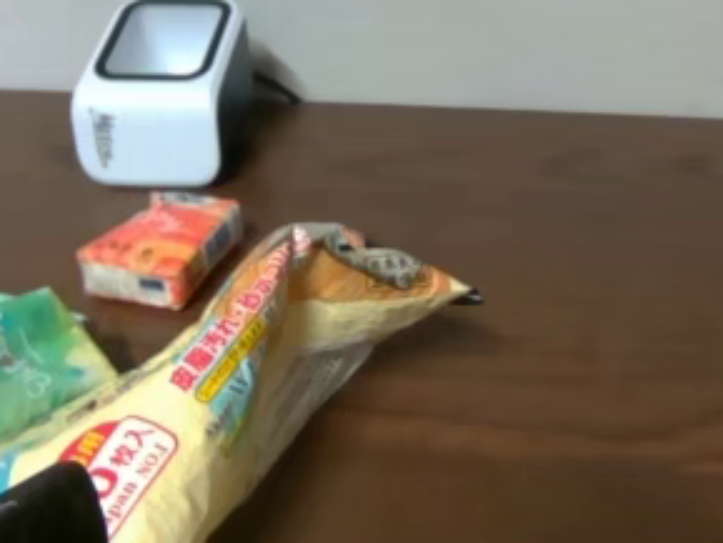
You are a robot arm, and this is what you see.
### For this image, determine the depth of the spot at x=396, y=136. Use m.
approximately 0.567m

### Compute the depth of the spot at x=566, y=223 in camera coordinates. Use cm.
approximately 45.6cm

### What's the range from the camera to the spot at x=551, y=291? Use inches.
approximately 15.9in

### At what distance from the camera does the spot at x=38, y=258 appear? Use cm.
approximately 46.7cm

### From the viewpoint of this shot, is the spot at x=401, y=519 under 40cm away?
yes

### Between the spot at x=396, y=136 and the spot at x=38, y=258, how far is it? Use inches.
approximately 9.3in

